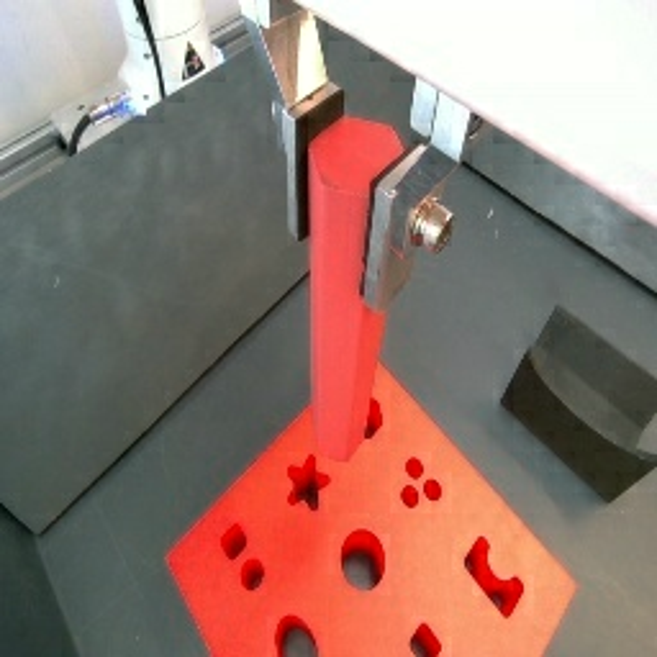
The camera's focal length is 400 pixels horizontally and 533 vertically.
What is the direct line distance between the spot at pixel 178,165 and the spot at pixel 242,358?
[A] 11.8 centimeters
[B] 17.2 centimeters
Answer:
B
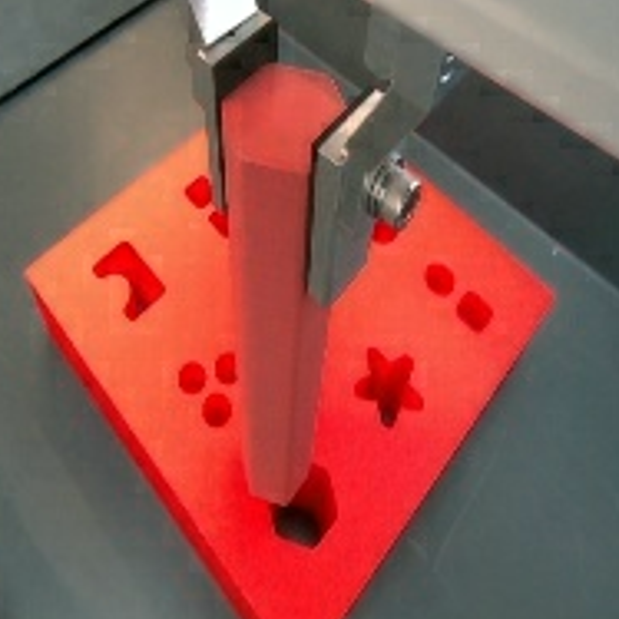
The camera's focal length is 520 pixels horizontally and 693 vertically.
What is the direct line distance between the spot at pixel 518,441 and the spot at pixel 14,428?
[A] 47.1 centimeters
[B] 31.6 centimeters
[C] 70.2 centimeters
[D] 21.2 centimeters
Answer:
B
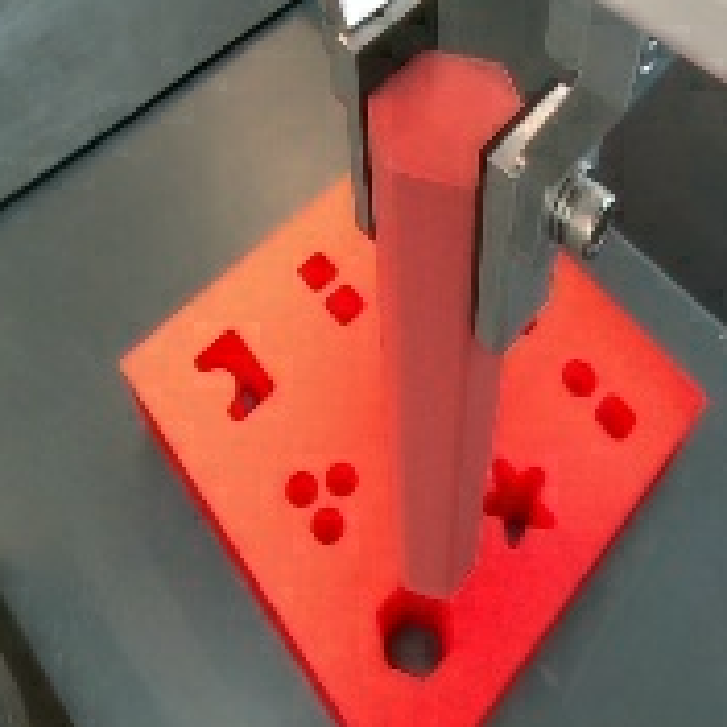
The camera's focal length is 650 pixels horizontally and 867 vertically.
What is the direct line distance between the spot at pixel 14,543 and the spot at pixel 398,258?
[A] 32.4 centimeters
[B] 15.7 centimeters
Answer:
A
